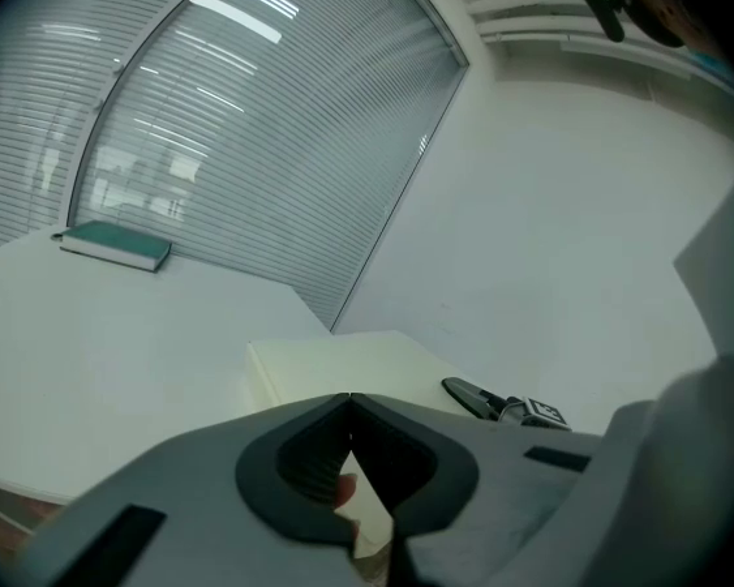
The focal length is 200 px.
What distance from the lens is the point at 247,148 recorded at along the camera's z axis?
44.0 cm

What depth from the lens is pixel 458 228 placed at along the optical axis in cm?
83.7

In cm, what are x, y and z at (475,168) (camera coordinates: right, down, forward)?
(51.2, -58.1, 78.2)

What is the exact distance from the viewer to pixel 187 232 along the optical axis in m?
0.432

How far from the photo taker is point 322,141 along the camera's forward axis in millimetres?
566

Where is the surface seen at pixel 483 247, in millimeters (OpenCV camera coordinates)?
(514, -205, 802)

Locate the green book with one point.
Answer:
(116, 247)

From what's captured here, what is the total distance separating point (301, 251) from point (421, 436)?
72.7 centimetres

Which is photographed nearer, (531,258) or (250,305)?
(250,305)

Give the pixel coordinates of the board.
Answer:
(338, 363)

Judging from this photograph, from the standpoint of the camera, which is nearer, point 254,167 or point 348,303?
point 254,167

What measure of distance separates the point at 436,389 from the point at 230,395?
289 millimetres

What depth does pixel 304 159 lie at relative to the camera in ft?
1.839

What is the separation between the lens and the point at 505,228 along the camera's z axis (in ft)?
2.472

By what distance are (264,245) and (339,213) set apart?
313 mm

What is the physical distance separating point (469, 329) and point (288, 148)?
3.245 ft

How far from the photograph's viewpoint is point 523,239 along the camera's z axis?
71.9 cm

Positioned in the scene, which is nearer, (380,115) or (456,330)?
(380,115)

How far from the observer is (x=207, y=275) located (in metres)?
0.437
